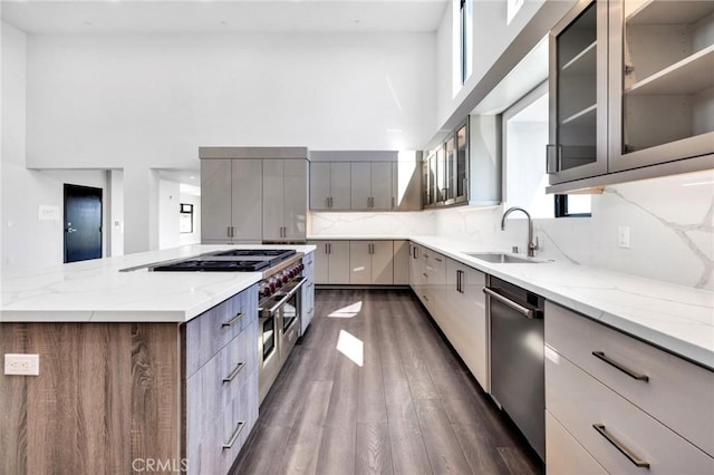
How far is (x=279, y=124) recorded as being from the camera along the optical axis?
602 cm

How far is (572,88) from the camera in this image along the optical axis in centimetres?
167

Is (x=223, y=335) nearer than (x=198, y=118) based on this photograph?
Yes

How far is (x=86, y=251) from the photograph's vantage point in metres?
7.48

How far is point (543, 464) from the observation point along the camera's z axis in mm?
1541

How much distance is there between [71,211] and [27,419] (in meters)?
7.93

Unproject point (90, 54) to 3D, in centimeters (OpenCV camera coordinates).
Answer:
(-485, -334, 612)

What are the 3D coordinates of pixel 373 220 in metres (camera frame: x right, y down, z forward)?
(0.29, -0.31, 6.10)

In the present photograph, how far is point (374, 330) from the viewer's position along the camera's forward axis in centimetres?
349

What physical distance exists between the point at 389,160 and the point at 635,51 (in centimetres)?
453

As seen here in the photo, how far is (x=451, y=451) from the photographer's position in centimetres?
164

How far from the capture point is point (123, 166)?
6105mm

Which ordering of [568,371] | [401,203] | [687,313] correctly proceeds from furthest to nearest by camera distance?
[401,203] → [568,371] → [687,313]

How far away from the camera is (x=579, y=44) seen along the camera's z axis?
1601 millimetres

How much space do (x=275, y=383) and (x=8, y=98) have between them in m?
7.37

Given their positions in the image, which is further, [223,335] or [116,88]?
[116,88]

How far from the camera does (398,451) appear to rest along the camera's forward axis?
64.7 inches

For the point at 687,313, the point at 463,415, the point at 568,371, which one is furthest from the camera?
the point at 463,415

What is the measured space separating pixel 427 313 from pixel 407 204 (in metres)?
2.24

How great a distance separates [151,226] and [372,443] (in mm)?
5927

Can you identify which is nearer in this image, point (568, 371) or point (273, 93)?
point (568, 371)

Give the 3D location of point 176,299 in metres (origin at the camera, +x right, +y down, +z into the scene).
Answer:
(-0.59, 0.20, 1.10)

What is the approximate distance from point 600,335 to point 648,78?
962mm
